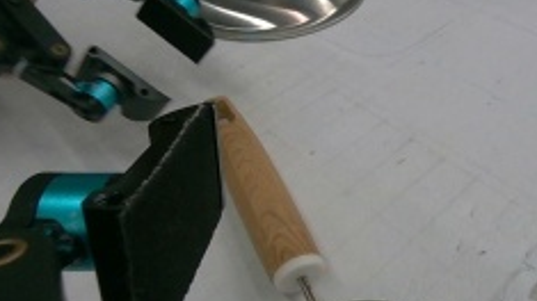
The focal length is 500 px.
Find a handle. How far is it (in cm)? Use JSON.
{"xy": [286, 247], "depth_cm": 18.5}
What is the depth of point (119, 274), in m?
0.066
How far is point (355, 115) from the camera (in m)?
0.271
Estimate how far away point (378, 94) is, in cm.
28.3
